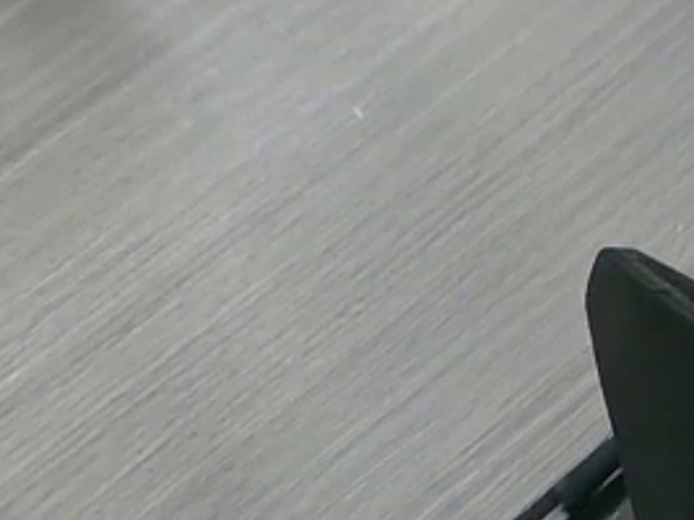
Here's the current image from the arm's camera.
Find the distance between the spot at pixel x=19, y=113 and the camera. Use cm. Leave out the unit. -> 28.7
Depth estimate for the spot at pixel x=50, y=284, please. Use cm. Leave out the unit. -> 30.8
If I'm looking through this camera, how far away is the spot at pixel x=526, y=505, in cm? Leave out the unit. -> 40.8
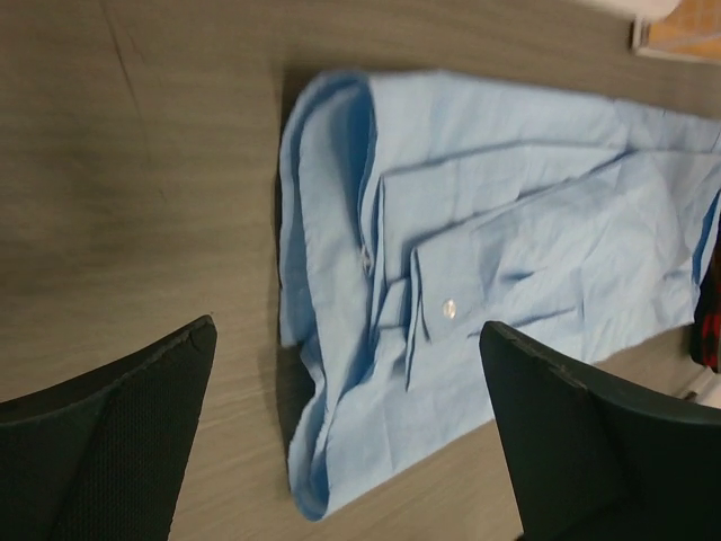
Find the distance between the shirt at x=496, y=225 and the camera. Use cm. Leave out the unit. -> 29.6
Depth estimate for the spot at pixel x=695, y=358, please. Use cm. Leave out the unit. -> 72.6
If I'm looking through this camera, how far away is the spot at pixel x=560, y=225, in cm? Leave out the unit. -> 33.9
